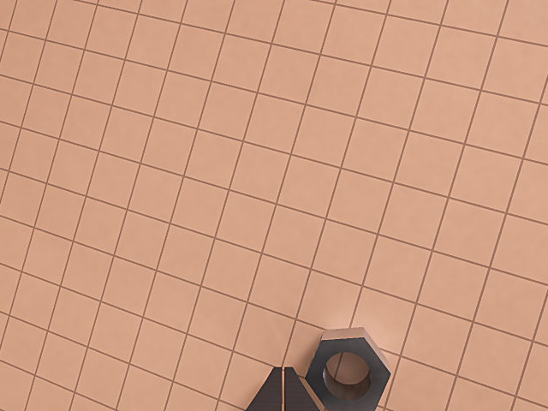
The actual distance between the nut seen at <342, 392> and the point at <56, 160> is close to 0.152 m.
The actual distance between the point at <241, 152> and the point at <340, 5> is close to 0.069 m.
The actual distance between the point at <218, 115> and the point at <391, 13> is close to 0.077 m.
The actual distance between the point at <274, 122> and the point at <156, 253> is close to 0.072 m.
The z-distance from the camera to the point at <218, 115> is 0.165 m.
